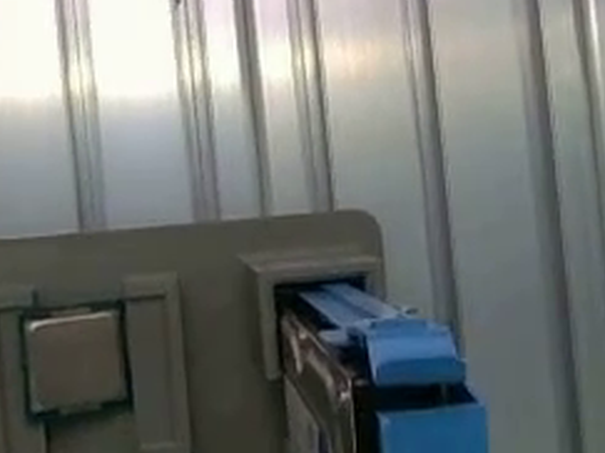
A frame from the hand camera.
width check, the chip at (75, 362) vs 6.9 cm: is it wider
(Y/N) Answer: N.
What's the distance to the chip at (75, 362) from the camera position in cm? Just the number. Answer: 32.3
